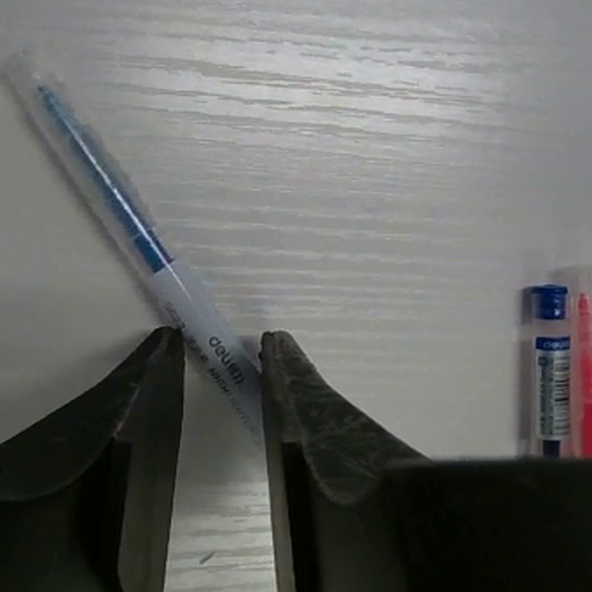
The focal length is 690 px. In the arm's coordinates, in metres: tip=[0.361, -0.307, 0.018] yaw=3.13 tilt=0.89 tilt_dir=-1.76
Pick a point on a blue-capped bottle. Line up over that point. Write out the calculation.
Blue-capped bottle: pixel (550, 346)
Spot straight below the gripper: (218, 340)
Error right in the picture ≈ 0.080 m
Error up in the picture ≈ -0.003 m
Picture right, in the arm's axes = (cos(yaw), sin(yaw)) = (cos(3.13), sin(3.13)) = (-1.000, 0.012)
Picture up, in the arm's axes = (-sin(yaw), cos(yaw)) = (-0.012, -1.000)
Move = error right * picture right + error up * picture up = 0.080 * (-1.000, 0.012) + (-0.003) * (-0.012, -1.000) = (-0.080, 0.004) m
New position = tip + move = (0.361, -0.307) + (-0.080, 0.004) = (0.281, -0.303) m
Distance to move = sqrt((-0.080)^2 + 0.004^2) = 0.080 m
Lined up to begin with (within 0.02 m)? 0.080 >= 0.02, so no
